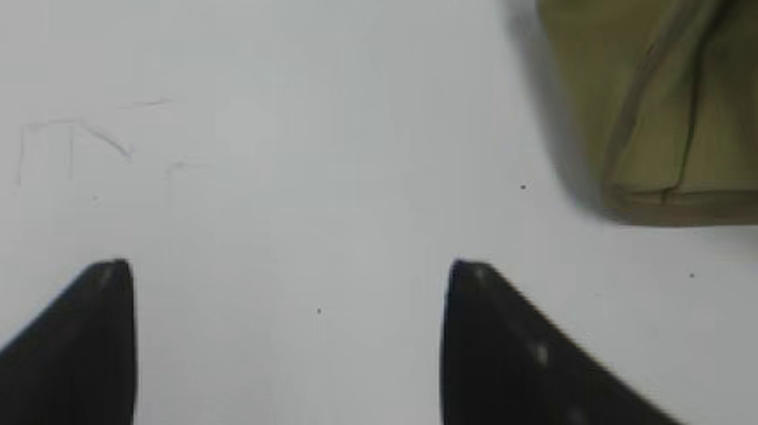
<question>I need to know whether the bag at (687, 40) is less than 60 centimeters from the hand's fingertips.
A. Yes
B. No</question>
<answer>A.</answer>
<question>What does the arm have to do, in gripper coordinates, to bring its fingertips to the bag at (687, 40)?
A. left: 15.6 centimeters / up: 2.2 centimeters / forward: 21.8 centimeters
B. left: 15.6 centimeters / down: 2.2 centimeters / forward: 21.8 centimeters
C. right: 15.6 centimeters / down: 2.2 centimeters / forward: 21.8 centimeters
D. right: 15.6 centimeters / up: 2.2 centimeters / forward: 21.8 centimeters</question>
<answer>C.</answer>
